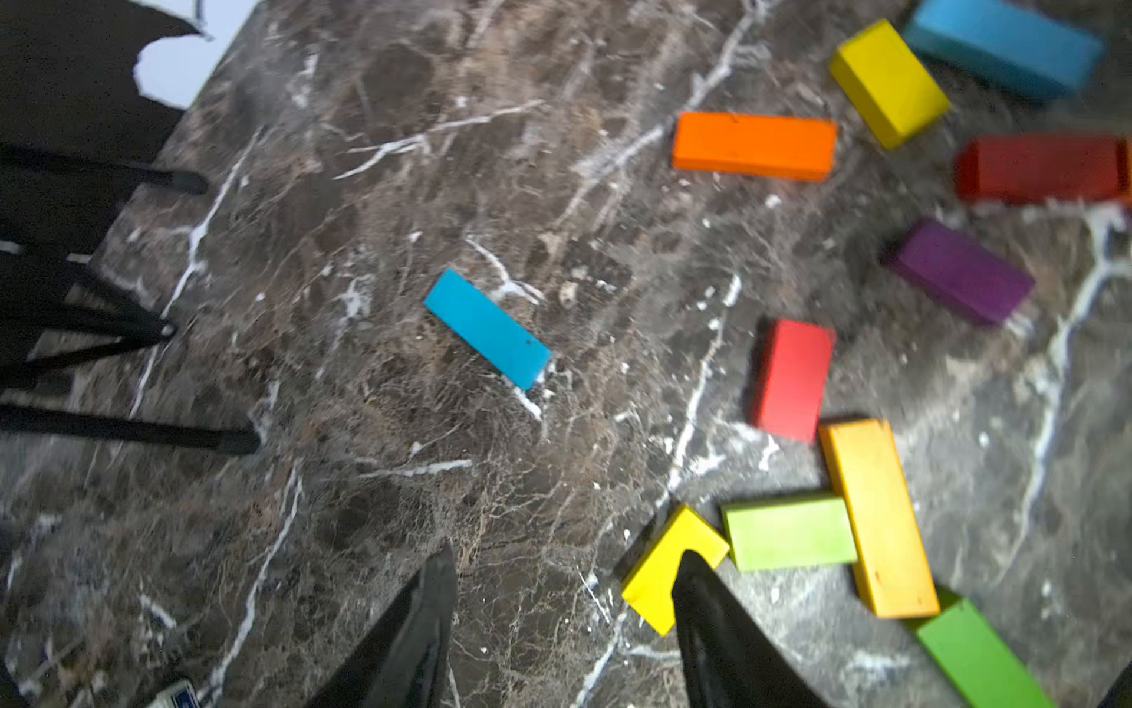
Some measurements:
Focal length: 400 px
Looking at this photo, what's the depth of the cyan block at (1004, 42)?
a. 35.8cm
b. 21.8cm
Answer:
b
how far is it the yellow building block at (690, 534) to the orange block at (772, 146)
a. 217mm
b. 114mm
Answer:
a
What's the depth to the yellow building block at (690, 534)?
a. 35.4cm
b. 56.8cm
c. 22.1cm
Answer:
c
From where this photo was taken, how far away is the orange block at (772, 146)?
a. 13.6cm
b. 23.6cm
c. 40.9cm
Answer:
b
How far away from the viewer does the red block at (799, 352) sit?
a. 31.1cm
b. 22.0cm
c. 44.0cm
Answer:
b
